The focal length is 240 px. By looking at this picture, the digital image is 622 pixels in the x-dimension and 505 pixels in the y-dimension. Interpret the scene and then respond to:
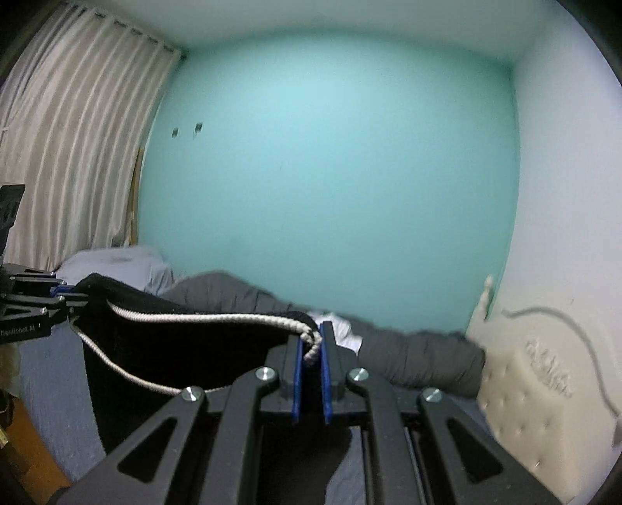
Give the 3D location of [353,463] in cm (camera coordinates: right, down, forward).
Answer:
(13.0, 61.7, 54.3)

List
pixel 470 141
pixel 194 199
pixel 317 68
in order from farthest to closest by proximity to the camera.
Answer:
pixel 194 199, pixel 317 68, pixel 470 141

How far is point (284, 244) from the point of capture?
1.429 metres

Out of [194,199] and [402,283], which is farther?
[194,199]

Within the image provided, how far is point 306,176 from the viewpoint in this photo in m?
1.339

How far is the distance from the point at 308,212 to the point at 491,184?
3.721ft

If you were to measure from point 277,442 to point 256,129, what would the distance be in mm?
1637

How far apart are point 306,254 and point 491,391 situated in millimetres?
1256

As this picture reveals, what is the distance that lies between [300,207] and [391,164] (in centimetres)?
58.5

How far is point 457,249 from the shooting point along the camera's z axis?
1174mm

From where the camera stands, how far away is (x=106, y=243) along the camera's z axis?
144.6cm

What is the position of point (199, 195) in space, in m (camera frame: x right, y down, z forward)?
(-0.803, -0.500, 1.532)

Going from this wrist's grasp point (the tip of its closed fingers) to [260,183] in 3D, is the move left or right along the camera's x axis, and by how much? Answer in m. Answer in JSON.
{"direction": "left", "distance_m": 0.319}

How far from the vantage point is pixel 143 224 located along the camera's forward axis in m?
1.715

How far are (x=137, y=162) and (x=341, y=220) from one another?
73.11 inches

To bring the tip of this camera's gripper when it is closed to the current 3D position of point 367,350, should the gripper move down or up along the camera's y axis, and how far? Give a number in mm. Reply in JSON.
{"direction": "down", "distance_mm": 368}

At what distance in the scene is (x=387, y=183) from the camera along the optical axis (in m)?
1.233

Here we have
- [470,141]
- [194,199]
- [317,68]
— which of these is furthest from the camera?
[194,199]

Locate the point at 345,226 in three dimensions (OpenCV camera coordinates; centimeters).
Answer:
(19.3, -21.7, 132.7)

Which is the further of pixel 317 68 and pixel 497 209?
pixel 317 68

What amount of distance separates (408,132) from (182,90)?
190.0 centimetres

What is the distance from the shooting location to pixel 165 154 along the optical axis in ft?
5.159

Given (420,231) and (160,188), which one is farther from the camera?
(160,188)

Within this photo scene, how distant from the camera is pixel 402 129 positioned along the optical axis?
1.156 m

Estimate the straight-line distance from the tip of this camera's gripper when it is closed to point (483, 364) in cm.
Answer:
115.4

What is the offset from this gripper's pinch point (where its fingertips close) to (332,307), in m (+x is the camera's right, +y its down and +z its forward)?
(0.122, 0.220, 1.276)

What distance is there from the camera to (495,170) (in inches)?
40.61
